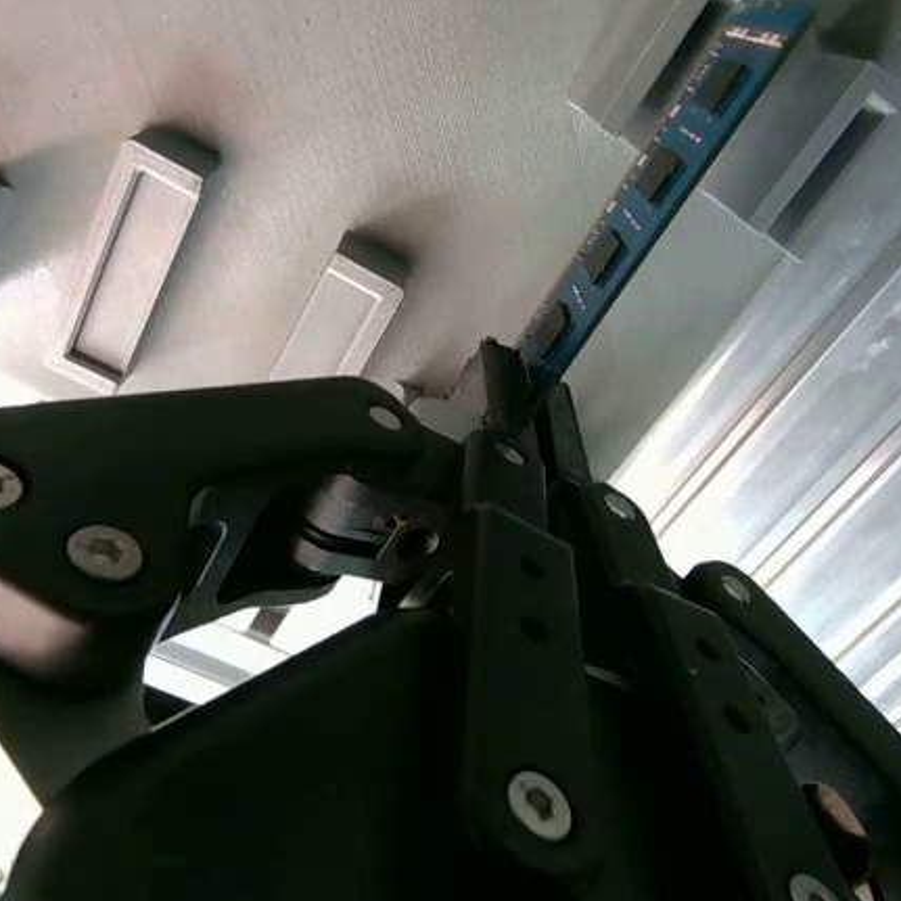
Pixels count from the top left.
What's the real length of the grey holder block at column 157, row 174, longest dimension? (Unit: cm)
The length of the grey holder block at column 157, row 174 is about 6.0 cm.
